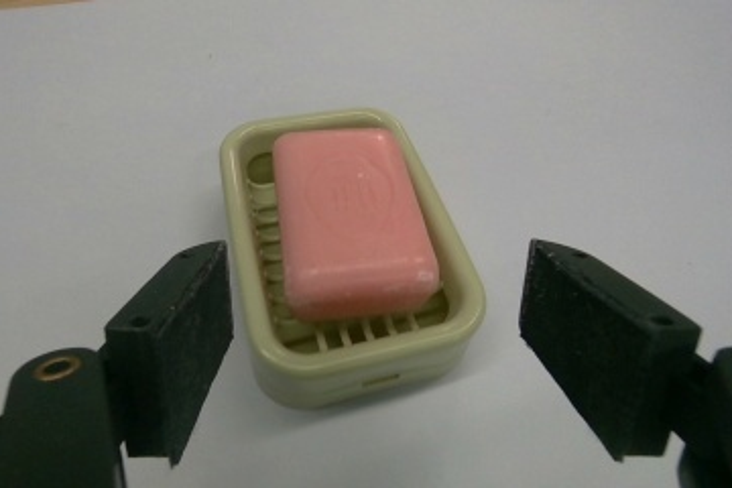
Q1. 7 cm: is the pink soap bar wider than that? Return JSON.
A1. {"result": false}

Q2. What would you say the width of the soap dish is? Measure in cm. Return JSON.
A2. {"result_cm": 8.4}

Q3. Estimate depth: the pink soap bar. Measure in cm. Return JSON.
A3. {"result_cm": 15.0}

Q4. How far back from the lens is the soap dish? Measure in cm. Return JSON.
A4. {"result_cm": 14.1}

